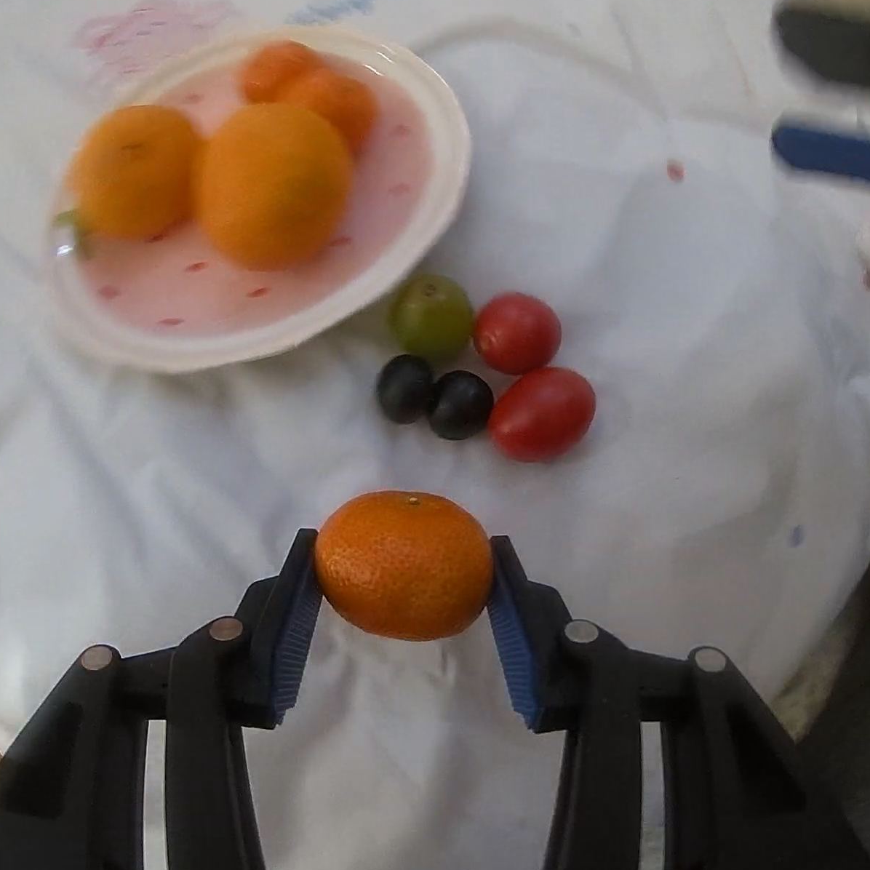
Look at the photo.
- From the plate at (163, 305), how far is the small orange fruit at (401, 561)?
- roughly 14.7 cm
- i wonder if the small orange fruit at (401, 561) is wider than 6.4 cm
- no
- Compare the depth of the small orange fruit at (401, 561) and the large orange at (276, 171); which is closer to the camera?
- The small orange fruit is closer to the camera.
